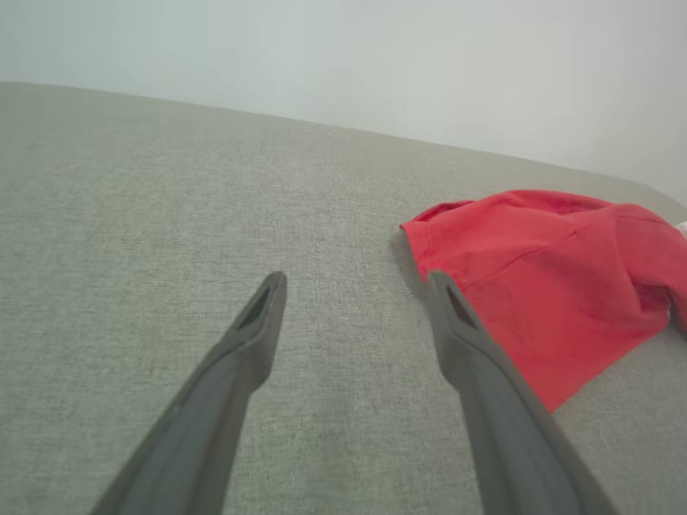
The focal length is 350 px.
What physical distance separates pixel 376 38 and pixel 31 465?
1.972ft

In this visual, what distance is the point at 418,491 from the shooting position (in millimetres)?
145

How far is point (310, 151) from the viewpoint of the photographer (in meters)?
0.334

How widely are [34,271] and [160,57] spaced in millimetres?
456

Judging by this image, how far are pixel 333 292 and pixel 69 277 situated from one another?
0.453 ft

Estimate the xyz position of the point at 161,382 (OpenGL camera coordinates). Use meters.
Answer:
(-0.080, -0.055, -0.152)

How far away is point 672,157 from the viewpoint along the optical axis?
744 mm

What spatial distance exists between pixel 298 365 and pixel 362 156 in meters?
0.242

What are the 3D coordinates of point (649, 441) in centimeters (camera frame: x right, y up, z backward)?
(17.8, -10.7, -18.5)

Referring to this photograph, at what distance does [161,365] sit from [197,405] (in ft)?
0.355

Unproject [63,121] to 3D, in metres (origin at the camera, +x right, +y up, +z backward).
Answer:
(-0.235, 0.115, -0.294)

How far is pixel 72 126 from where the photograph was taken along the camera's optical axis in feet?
0.950

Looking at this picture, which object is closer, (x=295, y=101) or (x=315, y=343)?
(x=315, y=343)

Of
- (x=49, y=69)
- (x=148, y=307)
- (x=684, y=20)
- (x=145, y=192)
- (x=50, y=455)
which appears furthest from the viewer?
(x=684, y=20)

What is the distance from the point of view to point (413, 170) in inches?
13.83

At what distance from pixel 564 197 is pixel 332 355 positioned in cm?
21.6

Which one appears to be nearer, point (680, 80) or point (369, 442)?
point (369, 442)

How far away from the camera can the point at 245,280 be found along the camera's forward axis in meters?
0.198

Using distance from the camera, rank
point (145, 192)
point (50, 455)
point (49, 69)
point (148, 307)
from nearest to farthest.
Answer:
point (50, 455) < point (148, 307) < point (145, 192) < point (49, 69)

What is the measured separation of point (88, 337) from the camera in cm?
15.9

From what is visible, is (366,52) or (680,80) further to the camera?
(680,80)

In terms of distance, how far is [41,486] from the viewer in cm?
12.0

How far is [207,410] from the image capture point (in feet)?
0.214
